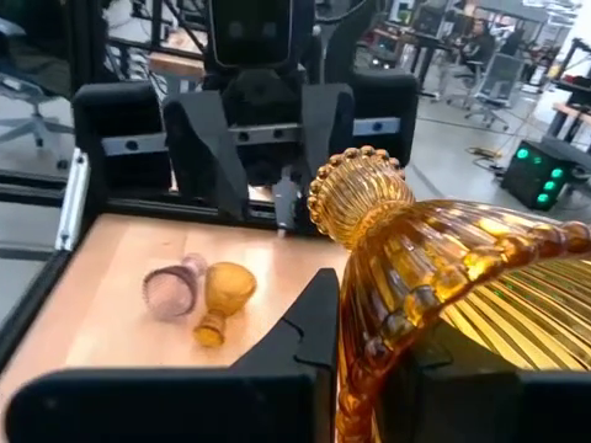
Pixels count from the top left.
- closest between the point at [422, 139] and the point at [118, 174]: The point at [118, 174].
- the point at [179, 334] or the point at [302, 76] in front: The point at [302, 76].
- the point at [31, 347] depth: 17.0 in.
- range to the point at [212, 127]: 8.0 in.
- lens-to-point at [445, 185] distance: 137.0 in.
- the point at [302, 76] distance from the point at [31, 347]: 16.0 in.
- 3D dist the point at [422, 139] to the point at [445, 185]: 47.8 in.
